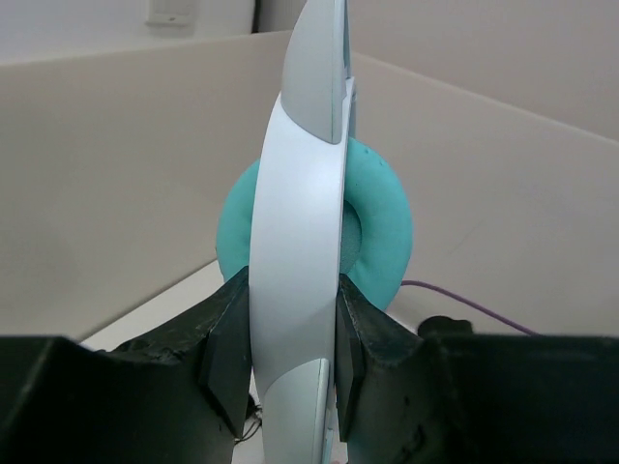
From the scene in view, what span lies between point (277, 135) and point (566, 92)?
68.6 cm

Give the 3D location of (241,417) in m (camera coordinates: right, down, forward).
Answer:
(-0.022, 0.057, 0.119)

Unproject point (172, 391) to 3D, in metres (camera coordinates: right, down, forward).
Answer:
(-0.022, 0.025, 0.061)

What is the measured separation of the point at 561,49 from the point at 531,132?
0.436ft

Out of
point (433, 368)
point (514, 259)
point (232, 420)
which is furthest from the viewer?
point (514, 259)

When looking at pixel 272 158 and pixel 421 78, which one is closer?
pixel 272 158

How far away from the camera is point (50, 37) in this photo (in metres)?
0.457

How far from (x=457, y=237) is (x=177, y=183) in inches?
23.35

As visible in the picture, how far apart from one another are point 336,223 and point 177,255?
792 mm

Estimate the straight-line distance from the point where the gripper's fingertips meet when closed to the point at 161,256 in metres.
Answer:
0.721

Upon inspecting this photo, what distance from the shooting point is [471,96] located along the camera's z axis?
692mm

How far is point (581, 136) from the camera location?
62.6 cm

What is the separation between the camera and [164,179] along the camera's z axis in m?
0.701

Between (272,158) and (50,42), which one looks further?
(50,42)

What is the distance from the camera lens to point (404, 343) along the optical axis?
76 millimetres

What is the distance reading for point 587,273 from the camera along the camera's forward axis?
0.710 meters

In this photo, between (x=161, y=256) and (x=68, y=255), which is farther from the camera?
(x=161, y=256)

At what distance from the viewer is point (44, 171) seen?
1.670 ft

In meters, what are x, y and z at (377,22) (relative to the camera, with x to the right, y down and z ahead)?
(0.133, -0.414, 0.734)

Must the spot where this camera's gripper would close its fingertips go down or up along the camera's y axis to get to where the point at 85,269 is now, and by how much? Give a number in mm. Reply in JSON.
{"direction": "down", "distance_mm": 42}

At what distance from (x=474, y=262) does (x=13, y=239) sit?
0.830 metres

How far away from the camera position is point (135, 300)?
802 millimetres

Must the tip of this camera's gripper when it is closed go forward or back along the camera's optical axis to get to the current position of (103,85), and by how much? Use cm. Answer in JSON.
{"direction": "forward", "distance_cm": 37.0}

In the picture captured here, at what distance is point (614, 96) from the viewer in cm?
58.4

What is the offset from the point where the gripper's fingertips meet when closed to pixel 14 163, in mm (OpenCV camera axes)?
(-367, -107, 325)

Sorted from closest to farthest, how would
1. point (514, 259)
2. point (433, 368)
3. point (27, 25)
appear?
1. point (433, 368)
2. point (27, 25)
3. point (514, 259)

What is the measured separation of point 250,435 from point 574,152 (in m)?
0.738
